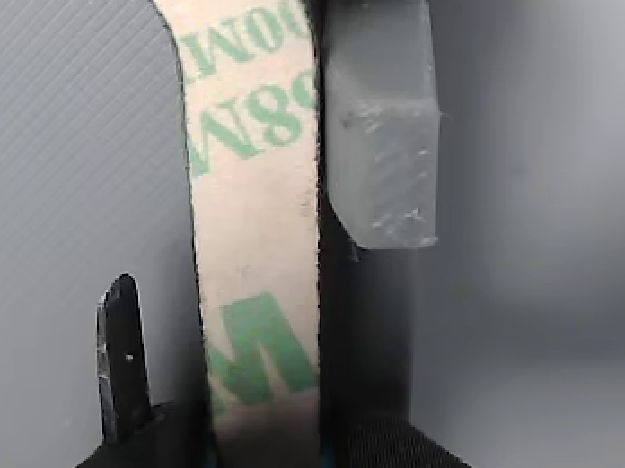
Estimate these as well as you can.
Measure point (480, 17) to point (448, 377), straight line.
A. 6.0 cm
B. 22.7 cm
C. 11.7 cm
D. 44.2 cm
A
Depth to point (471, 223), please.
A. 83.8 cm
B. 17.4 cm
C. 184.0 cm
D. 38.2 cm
B
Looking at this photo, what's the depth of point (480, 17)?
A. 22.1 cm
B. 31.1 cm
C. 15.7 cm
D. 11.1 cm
C
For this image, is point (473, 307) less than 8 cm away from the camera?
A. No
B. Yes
A
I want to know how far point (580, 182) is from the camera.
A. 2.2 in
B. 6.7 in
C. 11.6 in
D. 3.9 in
B
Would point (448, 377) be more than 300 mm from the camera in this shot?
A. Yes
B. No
B
